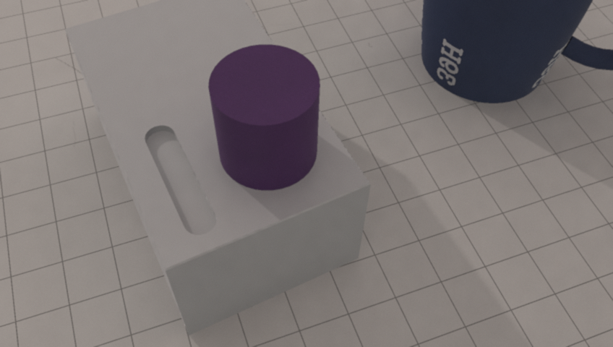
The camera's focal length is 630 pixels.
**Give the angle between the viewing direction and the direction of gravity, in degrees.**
roughly 36°

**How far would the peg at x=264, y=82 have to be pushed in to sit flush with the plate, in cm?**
roughly 3.5 centimetres

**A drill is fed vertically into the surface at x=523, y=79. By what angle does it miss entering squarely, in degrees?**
roughly 83°

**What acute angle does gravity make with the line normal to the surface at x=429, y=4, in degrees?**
roughly 85°

